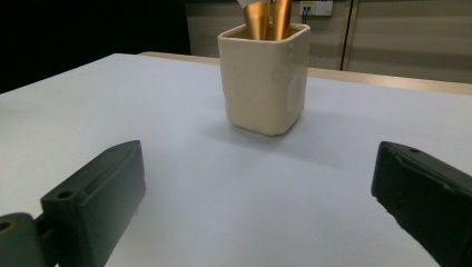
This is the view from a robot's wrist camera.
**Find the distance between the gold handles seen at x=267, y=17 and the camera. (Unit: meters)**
0.272 meters.

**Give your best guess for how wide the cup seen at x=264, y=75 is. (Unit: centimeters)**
9.6 centimeters.

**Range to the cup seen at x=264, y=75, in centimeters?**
23.3 centimeters.

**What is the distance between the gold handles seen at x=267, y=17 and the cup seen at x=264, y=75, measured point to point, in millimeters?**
85 millimeters.

